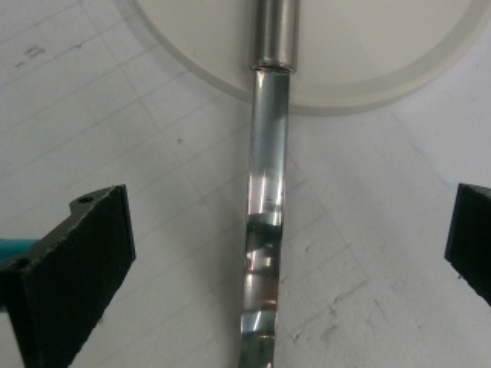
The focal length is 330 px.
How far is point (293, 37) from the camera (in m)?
0.156
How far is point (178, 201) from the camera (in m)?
0.162
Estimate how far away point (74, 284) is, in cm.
6.6
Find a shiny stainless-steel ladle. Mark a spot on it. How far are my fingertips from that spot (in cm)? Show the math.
Where the fingertips would meet: at (279, 202), depth ~ 11.2 cm
Shiny stainless-steel ladle: at (283, 26), depth ~ 15.3 cm
Ahead = object depth - fingertip depth = 15.3 - 11.2 = 4.1 cm
Right of the fingertips ~ 0.5 cm
Down from the fingertips ~ -7.9 cm
Total distance = sqrt(ahead**2 + right**2 + down**2) = sqrt(4.1**2 + 0.5**2 + (-7.9)**2) = 8.9 cm
